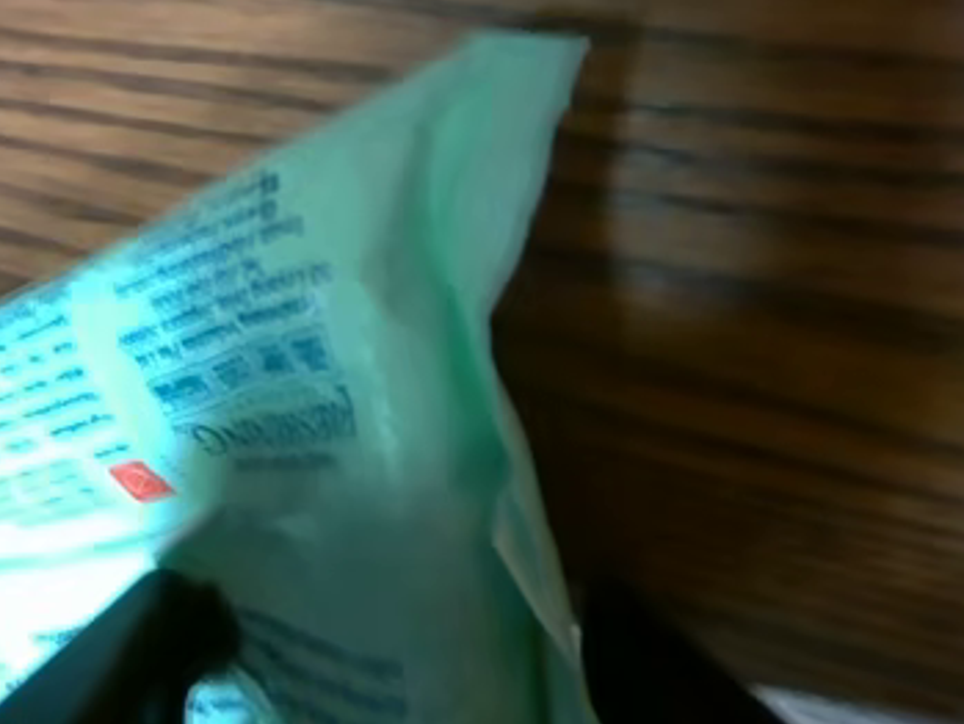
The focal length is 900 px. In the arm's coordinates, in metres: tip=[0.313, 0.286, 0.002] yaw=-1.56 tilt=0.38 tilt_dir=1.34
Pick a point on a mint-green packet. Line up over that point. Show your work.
Mint-green packet: pixel (216, 413)
Going straight down, the gripper lands at: (393, 618)
Offset right in the image ≈ -0.018 m
Offset up in the image ≈ 0.023 m
Image right, in the arm's axes = (cos(yaw), sin(yaw)) = (cos(-1.56), sin(-1.56)) = (0.011, -1.000)
Image up, in the arm's axes = (-sin(yaw), cos(yaw)) = (1.000, 0.011)
Move = offset right * image right + offset up * image up = -0.018 * (0.011, -1.000) + 0.023 * (1.000, 0.011) = (0.023, 0.018) m
New position = tip + move = (0.313, 0.286) + (0.023, 0.018) = (0.336, 0.304) m
Length of the move = sqrt(0.023^2 + 0.018^2) = 0.029 m
Lined up to begin with (within 0.02 m)? 0.029 >= 0.02, so no
